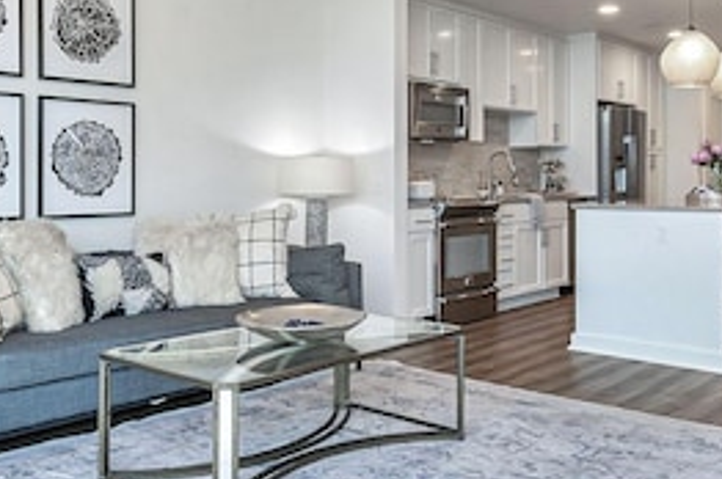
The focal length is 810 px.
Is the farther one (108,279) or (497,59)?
(497,59)

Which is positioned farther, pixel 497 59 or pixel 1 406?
pixel 497 59

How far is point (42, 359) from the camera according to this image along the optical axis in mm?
3191

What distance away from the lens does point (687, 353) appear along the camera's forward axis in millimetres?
4607

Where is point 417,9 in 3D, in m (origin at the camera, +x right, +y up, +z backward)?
(0.44, 1.79, -6.14)

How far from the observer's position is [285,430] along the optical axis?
343 cm

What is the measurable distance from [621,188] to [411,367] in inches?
169

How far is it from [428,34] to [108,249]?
3.08 m

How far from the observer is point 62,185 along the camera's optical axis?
425 cm

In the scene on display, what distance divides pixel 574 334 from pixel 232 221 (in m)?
2.26

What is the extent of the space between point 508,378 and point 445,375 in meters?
0.34

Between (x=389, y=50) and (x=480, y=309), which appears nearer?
(x=389, y=50)

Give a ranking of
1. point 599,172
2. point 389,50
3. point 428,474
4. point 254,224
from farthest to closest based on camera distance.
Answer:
point 599,172 → point 389,50 → point 254,224 → point 428,474

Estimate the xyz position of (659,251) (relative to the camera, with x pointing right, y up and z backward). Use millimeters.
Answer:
(1759, -62, -4721)

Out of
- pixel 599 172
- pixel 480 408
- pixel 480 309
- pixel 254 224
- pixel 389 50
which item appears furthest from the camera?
pixel 599 172

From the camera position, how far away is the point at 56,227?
3877 millimetres

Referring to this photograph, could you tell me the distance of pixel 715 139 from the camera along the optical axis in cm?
923

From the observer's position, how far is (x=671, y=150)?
352 inches

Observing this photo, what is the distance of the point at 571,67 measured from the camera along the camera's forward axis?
25.7 feet

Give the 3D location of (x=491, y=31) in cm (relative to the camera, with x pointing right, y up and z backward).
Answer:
(114, 181, -685)

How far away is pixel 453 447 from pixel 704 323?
2.09m

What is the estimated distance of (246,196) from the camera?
206 inches

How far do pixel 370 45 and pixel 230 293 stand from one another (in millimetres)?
2112
